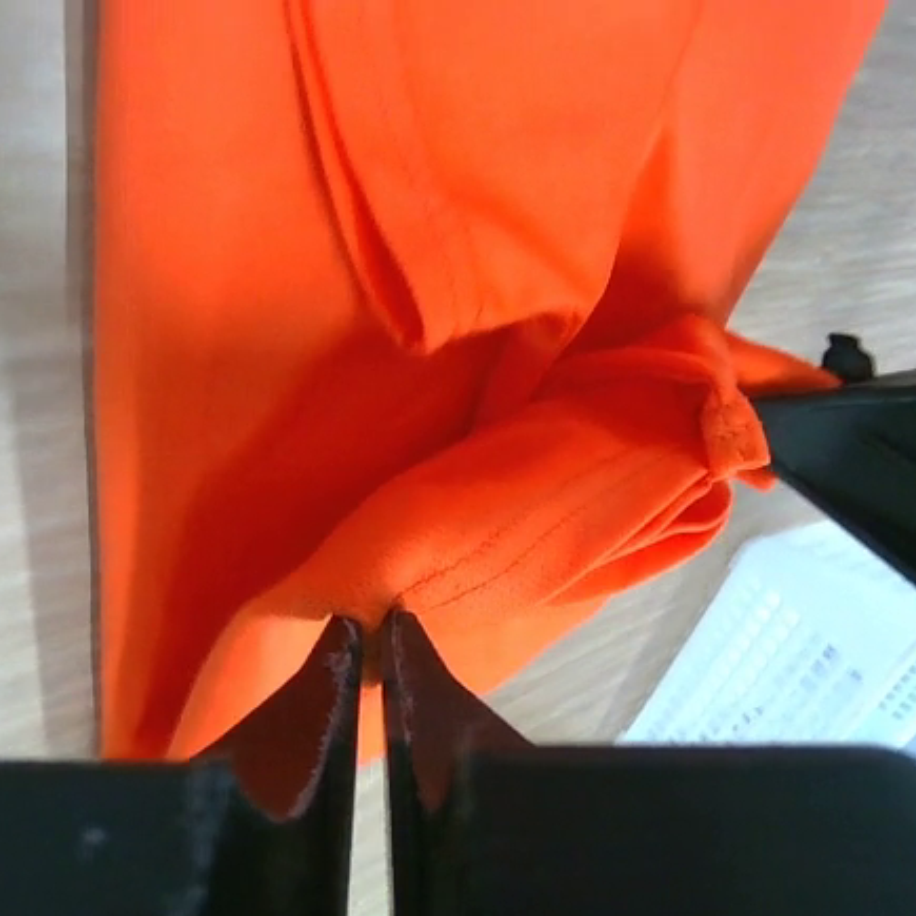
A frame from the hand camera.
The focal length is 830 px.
Operator: How much space is there between your fingertips and the orange cloth at pixel (430, 251)? Answer in cm. Number only.
Robot: 7
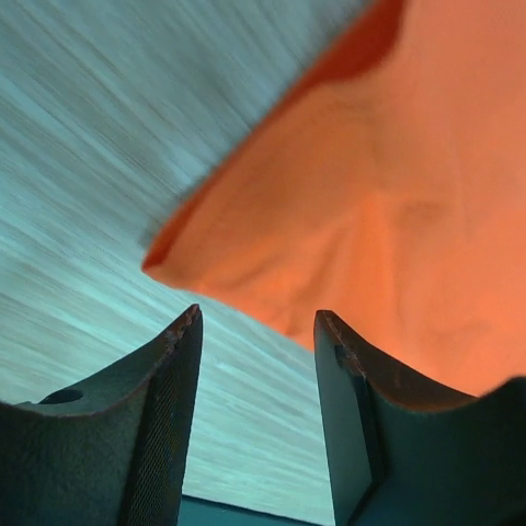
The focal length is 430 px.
Operator: How much space is there between your fingertips and the orange cloth at pixel (426, 192)? Answer in cm. Number only.
Robot: 9
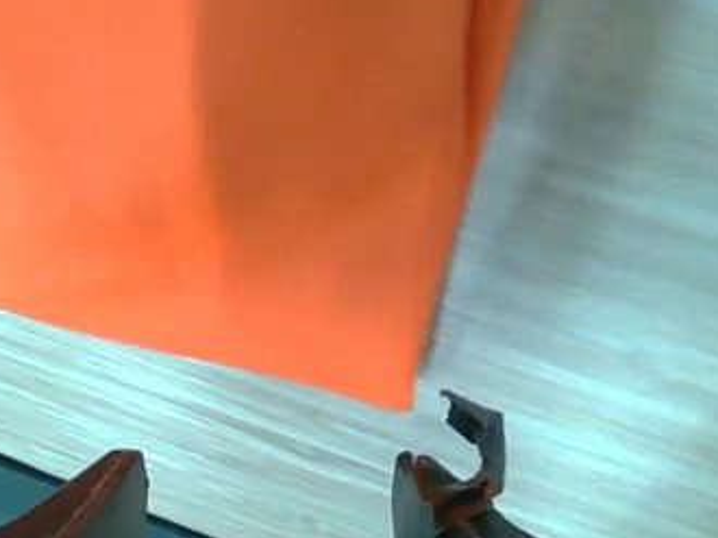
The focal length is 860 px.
Operator: How much space is there between your fingertips and the orange cloth at pixel (151, 94)? Answer in cm. Number only.
Robot: 7
